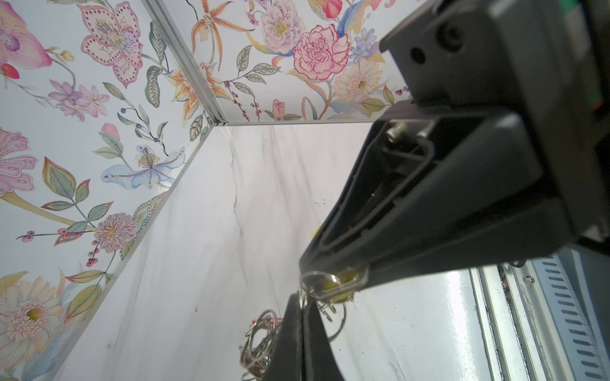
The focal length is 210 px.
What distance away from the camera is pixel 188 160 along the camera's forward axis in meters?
0.703

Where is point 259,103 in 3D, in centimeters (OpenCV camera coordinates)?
(-14.7, -26.8, 75.3)

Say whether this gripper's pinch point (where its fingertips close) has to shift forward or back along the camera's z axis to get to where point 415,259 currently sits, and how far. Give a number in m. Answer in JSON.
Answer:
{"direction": "back", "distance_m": 0.023}

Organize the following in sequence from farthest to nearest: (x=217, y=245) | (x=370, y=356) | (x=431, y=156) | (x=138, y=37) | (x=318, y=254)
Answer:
1. (x=138, y=37)
2. (x=217, y=245)
3. (x=370, y=356)
4. (x=318, y=254)
5. (x=431, y=156)

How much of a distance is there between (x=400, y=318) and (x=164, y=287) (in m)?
0.461

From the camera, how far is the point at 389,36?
0.084 metres

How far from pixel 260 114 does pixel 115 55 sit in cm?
40.6

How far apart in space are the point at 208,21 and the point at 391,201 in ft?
2.381

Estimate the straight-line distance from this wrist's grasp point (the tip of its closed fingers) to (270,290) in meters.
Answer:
0.343

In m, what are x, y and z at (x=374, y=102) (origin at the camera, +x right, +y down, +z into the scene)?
(0.222, -0.237, 0.655)

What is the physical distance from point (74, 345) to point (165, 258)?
0.209 meters

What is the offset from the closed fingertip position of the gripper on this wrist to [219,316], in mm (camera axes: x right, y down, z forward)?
(-152, 177, 302)

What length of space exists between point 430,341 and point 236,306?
325 mm

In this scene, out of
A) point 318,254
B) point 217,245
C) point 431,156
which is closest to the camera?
point 431,156

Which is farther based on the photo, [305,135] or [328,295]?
[305,135]

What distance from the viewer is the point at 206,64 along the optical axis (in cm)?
68.4

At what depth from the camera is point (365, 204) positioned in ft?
0.329

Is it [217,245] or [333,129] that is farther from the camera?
[333,129]

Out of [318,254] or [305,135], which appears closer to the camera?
[318,254]

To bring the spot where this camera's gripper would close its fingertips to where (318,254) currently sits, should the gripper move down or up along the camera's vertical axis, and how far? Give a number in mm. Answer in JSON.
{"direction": "up", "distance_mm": 25}

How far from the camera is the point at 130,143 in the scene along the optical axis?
22.13 inches

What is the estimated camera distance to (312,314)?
7.8 centimetres

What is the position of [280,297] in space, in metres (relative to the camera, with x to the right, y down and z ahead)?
(-0.039, 0.193, 0.394)

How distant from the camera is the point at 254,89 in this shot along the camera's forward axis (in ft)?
2.341

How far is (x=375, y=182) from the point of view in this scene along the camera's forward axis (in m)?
0.102

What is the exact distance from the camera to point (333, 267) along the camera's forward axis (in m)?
0.079

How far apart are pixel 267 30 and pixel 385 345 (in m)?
0.695
